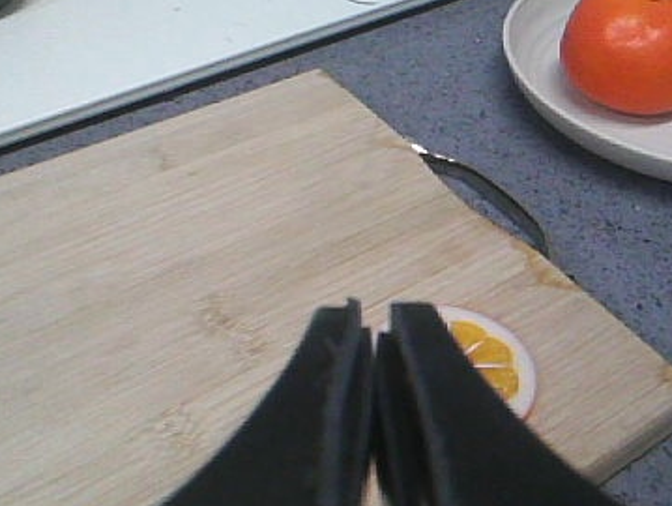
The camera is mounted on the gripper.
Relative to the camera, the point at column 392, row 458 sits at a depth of 11.1 centimetres.
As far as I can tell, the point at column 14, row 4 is 52.9 centimetres from the camera.
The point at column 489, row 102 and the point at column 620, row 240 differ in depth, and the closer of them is the point at column 620, row 240.
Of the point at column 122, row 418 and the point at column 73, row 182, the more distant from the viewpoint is the point at column 73, row 182.
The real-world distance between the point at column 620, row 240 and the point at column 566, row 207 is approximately 2.9 centimetres.
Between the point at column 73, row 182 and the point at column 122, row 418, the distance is 12.6 centimetres.
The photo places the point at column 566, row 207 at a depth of 40.3 centimetres.
